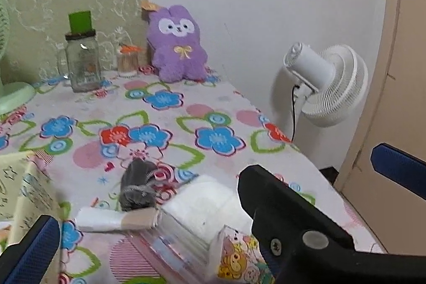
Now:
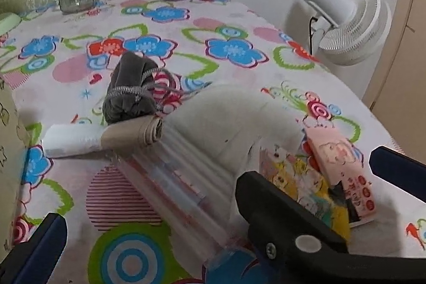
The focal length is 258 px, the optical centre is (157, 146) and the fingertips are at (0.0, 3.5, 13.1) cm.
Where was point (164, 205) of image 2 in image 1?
[161, 266]
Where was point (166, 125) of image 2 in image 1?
[164, 212]
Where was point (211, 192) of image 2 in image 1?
[192, 259]
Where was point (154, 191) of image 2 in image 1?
[155, 257]
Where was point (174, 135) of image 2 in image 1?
[169, 219]
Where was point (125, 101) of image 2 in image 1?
[135, 195]
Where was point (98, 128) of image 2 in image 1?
[118, 214]
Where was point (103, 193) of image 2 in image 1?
[121, 257]
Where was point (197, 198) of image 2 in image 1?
[182, 262]
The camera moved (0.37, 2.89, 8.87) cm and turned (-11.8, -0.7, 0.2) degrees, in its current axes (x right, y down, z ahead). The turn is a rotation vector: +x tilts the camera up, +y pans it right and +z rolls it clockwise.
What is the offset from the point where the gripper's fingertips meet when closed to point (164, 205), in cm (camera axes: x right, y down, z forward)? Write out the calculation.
Same point in image 1: (161, 266)
Lens distortion: too large to triangulate
Depth ~ 14.8 cm
Right of the camera = (x - centre x) * depth / focal length = (164 - 157) * 14.8 / 258 = 0.4 cm
Down from the camera = (y - centre y) * depth / focal length = (205 - 146) * 14.8 / 258 = 3.4 cm
Offset = (right, down, depth) - fingertips = (0.4, 3.4, 14.8) - (0.0, 3.5, 13.1) = (0.4, -0.1, 1.7) cm
Would closing now pinch that exact spot? no
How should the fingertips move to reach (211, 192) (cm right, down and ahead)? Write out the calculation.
Same point in image 1: (192, 259)
Lens distortion: too large to triangulate
Depth ~ 14.4 cm
Right of the camera ~ 3.1 cm
Down from the camera ~ 2.7 cm
Offset = (right, down, depth) - fingertips = (3.1, 2.7, 14.4) - (0.0, 3.5, 13.1) = (3.1, -0.8, 1.3) cm
Would closing now pinch that exact spot? maybe
